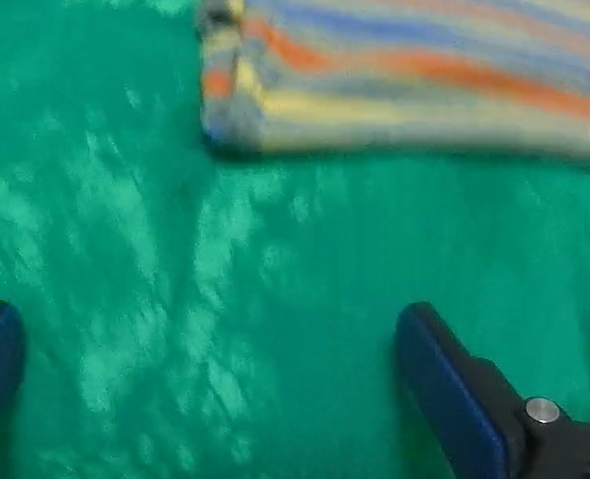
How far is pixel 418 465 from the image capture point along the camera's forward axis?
11.0 cm

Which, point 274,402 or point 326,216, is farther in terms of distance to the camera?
point 326,216

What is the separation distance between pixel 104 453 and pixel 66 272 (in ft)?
0.160

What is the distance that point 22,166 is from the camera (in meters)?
0.132

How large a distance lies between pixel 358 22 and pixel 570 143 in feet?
0.360

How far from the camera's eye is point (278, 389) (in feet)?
0.376

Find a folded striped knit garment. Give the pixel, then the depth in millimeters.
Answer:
[433, 44], 203 millimeters

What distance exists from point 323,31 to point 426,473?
166 millimetres

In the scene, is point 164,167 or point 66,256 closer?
point 66,256

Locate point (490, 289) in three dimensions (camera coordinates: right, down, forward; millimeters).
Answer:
(60, 17, 142)

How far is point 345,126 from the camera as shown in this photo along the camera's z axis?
15.7 centimetres

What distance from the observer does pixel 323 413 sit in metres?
0.113

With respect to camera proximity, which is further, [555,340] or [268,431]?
[555,340]

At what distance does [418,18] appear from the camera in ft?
0.729

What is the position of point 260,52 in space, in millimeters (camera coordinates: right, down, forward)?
(-11, -67, 167)

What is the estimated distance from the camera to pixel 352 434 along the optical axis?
112mm

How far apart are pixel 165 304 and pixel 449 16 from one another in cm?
21.2

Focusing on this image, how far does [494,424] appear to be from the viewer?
0.250ft
